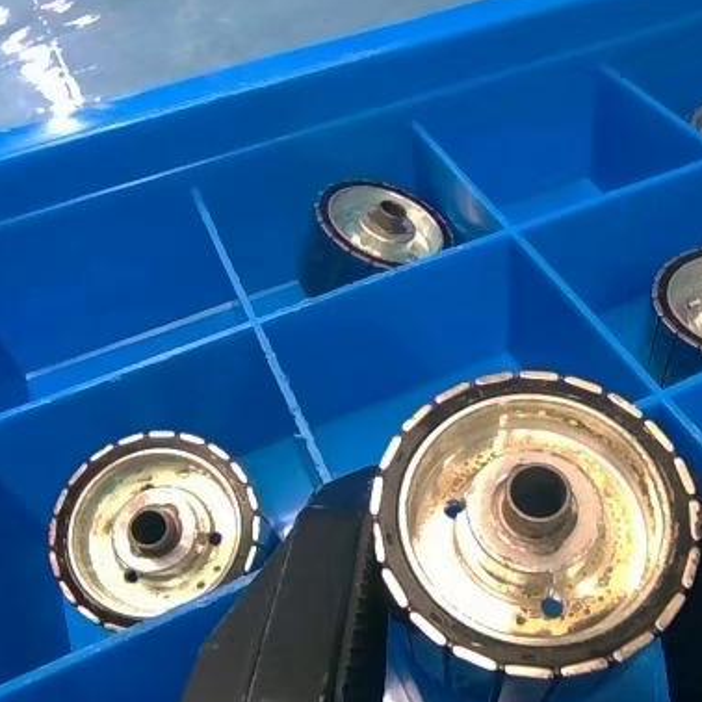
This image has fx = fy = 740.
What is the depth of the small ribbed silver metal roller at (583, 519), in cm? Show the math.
Actual span ≈ 3.6 cm
Edges: (387, 585), (693, 483)
Span in pixels = √((693 - 387)² + (585 - 483)²) = 323 px
Depth = focal length · actual span / span in pixels = 740 · 3.6 / 323 = 8.2 cm
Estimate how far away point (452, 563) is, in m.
0.08
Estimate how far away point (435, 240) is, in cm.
17.2
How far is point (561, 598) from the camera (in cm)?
7.8
